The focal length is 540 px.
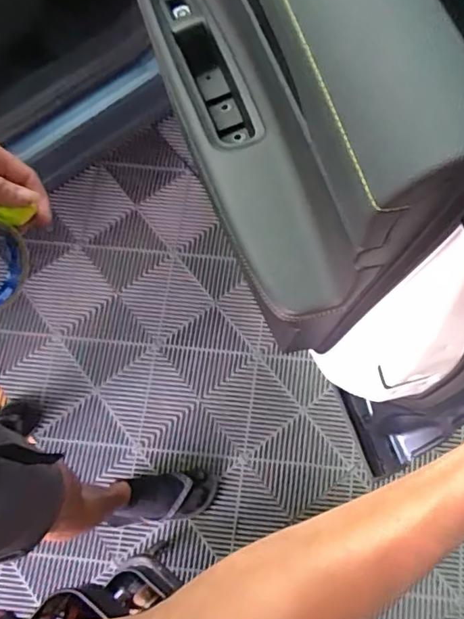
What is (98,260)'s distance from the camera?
1662 millimetres

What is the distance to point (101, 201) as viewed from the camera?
68.23 inches

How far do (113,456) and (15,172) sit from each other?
1.046m

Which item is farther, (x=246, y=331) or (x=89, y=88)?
(x=246, y=331)

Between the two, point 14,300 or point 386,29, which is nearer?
point 386,29

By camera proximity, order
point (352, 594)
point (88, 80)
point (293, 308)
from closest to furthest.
point (352, 594) → point (293, 308) → point (88, 80)

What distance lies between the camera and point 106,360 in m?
1.545

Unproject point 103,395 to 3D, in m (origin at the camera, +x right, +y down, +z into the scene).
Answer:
(-0.340, 0.238, 1.510)

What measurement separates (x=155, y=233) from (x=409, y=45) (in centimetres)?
141.3

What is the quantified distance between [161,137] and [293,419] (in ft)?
3.253

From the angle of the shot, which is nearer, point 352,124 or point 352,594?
point 352,594

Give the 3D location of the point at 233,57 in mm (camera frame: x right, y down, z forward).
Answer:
(6, -299, 680)

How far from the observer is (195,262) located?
1.606 metres

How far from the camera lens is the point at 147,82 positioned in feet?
4.356

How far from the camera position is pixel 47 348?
156.5 centimetres

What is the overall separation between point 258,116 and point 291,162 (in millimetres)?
83

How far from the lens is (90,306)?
1599 mm

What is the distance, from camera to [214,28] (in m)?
0.708

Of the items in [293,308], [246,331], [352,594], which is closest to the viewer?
[352,594]

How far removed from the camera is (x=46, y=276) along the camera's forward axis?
5.405 feet

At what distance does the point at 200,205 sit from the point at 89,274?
0.379m

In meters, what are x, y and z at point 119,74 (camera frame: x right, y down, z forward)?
(-0.240, -0.516, 1.296)

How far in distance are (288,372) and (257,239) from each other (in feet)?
3.046
